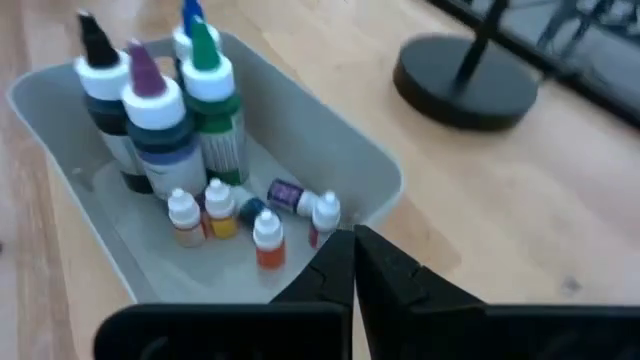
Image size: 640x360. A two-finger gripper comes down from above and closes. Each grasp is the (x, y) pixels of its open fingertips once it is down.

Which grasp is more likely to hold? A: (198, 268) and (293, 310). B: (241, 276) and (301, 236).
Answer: B

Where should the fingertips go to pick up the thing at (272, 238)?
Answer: [[244, 241], [294, 261]]

